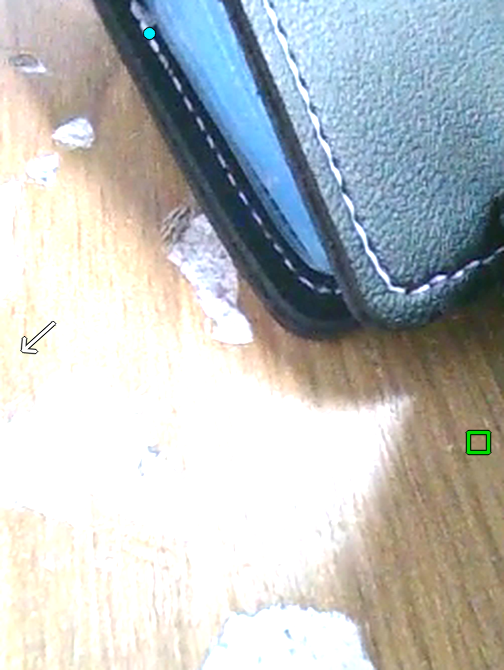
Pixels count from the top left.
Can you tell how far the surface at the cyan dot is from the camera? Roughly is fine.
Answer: 90 millimeters
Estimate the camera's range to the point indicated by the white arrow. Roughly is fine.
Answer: 73 millimeters
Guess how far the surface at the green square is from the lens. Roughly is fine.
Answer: 80 millimeters
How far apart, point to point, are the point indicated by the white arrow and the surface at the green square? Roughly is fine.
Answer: 45 millimeters
